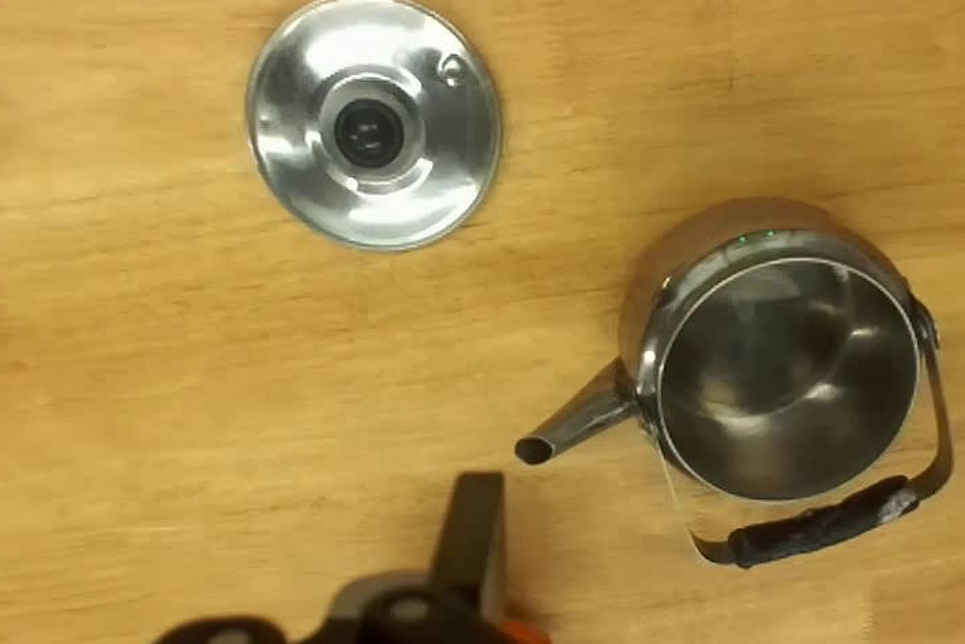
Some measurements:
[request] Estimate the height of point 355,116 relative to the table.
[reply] 30 mm
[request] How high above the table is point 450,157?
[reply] 15 mm
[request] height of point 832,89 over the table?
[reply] 0 mm
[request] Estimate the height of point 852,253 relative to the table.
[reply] 67 mm
